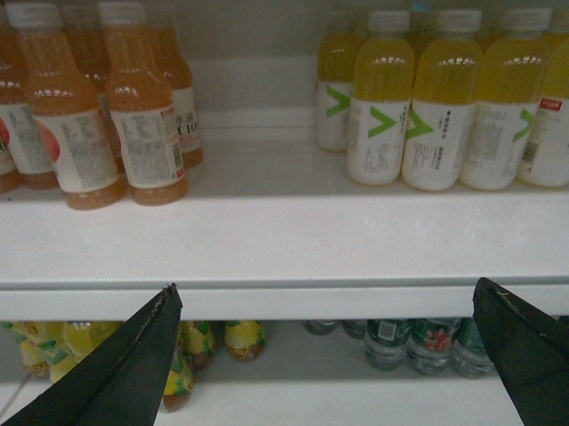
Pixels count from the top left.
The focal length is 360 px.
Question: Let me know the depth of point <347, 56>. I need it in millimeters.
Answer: Maybe 453 mm.

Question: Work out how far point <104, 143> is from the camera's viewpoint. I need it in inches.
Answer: Approximately 14.8 in.

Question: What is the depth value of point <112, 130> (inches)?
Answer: 15.0 in.

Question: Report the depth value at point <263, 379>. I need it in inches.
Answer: The depth is 21.0 in.

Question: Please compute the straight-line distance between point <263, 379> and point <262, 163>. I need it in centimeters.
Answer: Roughly 32.0 cm in a straight line.

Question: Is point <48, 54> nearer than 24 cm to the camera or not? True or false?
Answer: False

